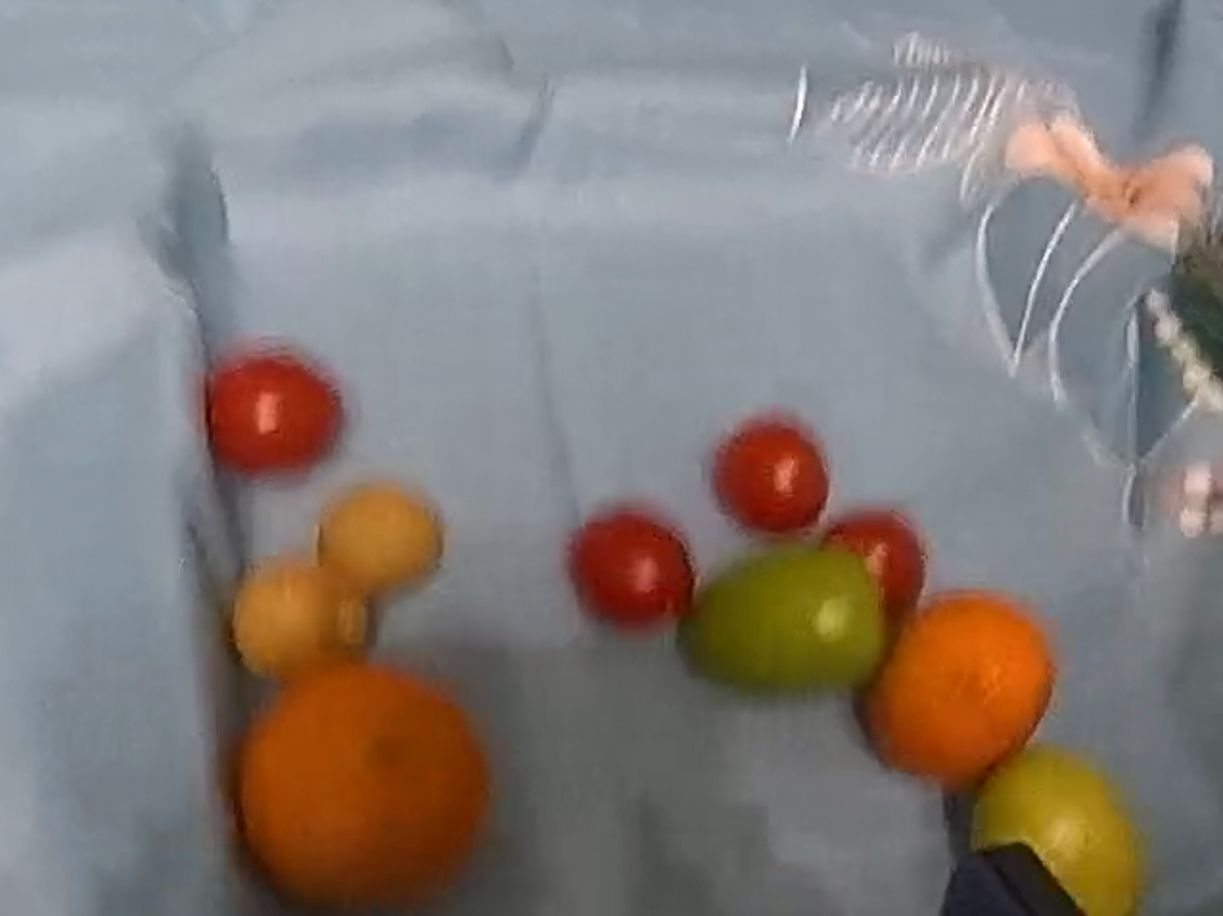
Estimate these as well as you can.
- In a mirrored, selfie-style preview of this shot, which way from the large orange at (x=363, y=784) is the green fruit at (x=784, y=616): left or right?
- left
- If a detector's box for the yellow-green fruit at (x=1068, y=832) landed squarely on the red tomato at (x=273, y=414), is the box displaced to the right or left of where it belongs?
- left
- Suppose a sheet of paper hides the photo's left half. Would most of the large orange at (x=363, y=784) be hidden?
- yes
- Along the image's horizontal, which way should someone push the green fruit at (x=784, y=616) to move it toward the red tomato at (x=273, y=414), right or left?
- left
